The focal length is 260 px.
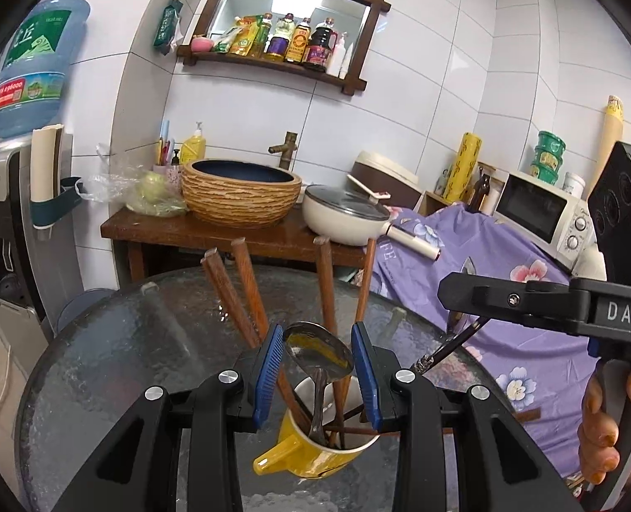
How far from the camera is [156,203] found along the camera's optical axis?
609 millimetres

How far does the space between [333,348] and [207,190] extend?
0.600 metres

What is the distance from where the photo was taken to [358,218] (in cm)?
70.1

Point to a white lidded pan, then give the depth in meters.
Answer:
(348,220), 0.705 meters

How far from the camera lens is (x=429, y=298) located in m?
0.726

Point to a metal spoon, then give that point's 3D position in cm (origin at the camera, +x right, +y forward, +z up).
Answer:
(319, 349), at (0.2, 13.5, -5.2)

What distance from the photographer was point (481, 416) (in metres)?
0.051

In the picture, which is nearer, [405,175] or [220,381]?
[220,381]

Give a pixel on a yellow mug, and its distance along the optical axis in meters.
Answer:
(319, 452), 0.153 meters

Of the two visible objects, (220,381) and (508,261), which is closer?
(220,381)

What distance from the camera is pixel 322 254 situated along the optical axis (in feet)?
0.426

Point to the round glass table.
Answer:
(132, 357)

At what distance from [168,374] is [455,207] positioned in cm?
116.9

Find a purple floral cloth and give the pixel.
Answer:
(506,274)

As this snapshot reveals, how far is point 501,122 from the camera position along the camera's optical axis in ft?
2.970

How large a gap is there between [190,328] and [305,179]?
0.868 meters

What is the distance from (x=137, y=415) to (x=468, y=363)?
0.547 meters

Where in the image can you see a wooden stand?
(236, 233)

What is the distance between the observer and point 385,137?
41.53 inches

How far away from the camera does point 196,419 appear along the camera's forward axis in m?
0.055

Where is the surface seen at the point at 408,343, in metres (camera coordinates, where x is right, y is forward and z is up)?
(0.180, 0.446, -0.168)

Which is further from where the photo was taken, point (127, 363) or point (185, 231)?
point (185, 231)

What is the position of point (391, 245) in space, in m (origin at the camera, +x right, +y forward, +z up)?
(0.241, 0.787, 0.033)
